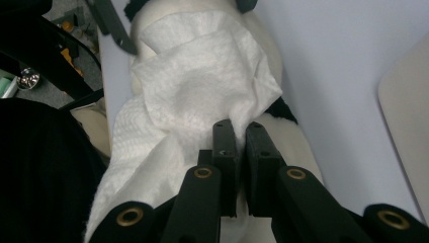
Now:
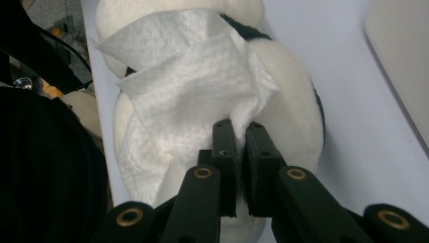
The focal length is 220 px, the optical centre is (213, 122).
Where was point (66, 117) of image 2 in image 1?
[76, 136]
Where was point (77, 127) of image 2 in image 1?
[86, 144]
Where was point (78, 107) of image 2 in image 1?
[88, 125]
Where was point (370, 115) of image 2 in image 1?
[375, 183]
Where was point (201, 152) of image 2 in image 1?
on the gripper
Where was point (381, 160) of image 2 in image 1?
hidden
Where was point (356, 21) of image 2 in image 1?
[371, 82]
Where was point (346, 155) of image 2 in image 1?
hidden
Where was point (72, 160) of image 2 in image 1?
[81, 182]
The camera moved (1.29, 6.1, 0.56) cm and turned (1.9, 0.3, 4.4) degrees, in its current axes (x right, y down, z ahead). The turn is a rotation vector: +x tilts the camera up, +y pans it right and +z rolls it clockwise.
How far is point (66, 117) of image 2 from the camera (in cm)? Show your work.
Same point in image 1: (76, 136)
Lens distortion: small
Corrected for the turn = (76, 136) rotated by (-1.9, -0.3, -4.4) degrees = (76, 154)
Shift in y = 154 - 117 = 37 px
Pixels from centre = 154 - 122 = 32 px
Depth = (focal length * move down - pixels from centre * move ahead) / shift = (220 * 6.1 - 32 * 0.56) / 37 = (1342 - 17.92) / 37 = 1324.08 / 37 = 35.8 cm
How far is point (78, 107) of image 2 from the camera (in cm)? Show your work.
Same point in image 1: (88, 125)
Lens distortion: small
Corrected for the turn = (88, 125) rotated by (-1.9, -0.3, -4.4) degrees = (87, 142)
Shift in y = 142 - 107 = 35 px
Pixels from centre = 142 - 122 = 20 px
Depth = (focal length * move down - pixels from centre * move ahead) / shift = (220 * 6.1 - 20 * 0.56) / 35 = (1342 - 11.2) / 35 = 1330.8 / 35 = 38.0 cm
